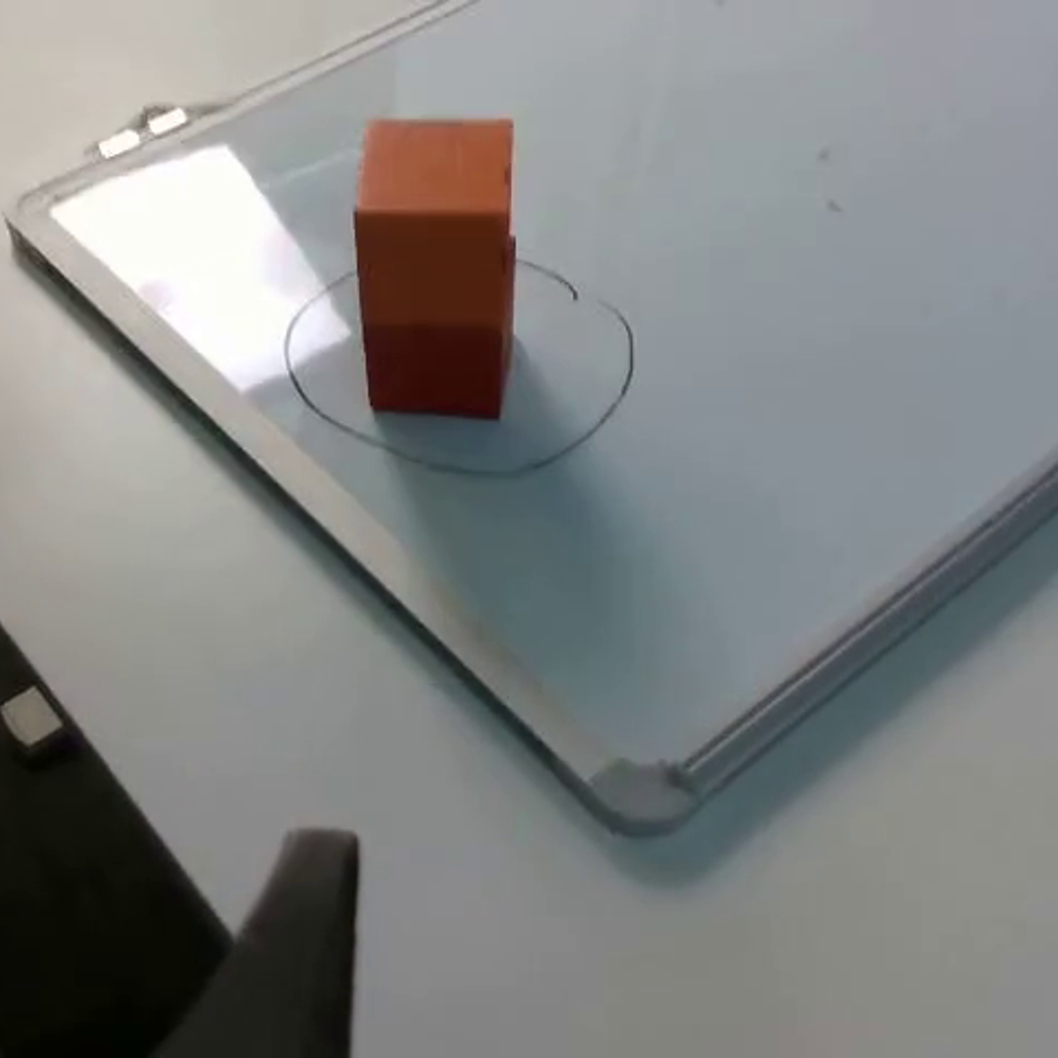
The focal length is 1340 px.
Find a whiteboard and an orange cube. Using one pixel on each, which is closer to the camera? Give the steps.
Whiteboard: pixel (781, 428), depth ≈ 50.0 cm
Orange cube: pixel (433, 197), depth ≈ 42.9 cm
Comparison: 42.9 < 50.0
Closer: orange cube
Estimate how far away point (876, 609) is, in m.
0.450
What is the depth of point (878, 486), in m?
0.482
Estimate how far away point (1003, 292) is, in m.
0.541
